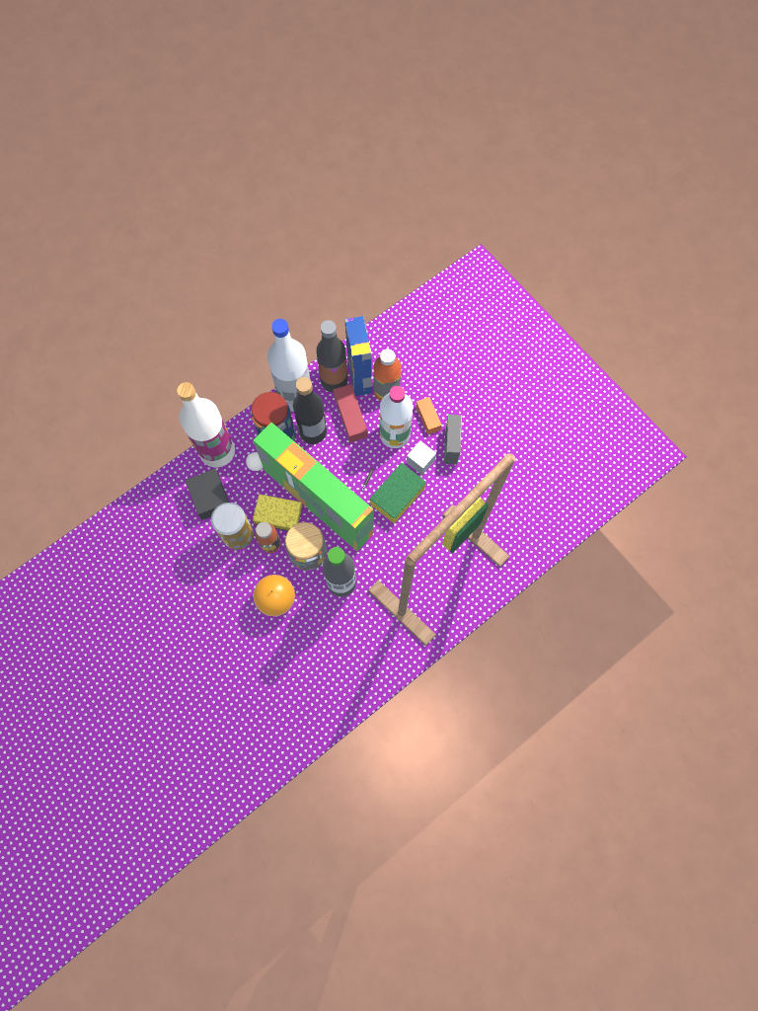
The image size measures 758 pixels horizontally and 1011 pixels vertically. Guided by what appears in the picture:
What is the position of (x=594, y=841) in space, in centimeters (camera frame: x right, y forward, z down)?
(56.3, 211.6, 87.7)

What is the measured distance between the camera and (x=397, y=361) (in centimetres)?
166.0

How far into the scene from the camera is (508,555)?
5.449 feet

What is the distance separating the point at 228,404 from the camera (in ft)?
8.150

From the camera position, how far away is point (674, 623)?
2.287m

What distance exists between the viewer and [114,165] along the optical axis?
274.6cm

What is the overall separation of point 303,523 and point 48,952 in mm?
894

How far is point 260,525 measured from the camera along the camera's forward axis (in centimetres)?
158.0

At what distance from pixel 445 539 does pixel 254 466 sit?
0.546 meters

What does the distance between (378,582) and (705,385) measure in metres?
1.430

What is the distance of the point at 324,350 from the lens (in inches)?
64.03

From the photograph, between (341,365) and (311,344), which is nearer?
(341,365)

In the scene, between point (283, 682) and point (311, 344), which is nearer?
point (283, 682)

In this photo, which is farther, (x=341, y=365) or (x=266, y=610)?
(x=341, y=365)

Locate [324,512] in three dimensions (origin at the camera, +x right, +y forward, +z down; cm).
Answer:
(-10.8, 160.6, 1.5)

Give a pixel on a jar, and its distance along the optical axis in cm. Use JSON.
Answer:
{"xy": [272, 413], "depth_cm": 160.5}

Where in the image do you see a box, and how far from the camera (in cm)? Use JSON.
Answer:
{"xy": [315, 487], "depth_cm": 153.0}

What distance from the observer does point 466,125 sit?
110.20 inches

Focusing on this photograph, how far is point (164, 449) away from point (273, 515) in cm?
90.6
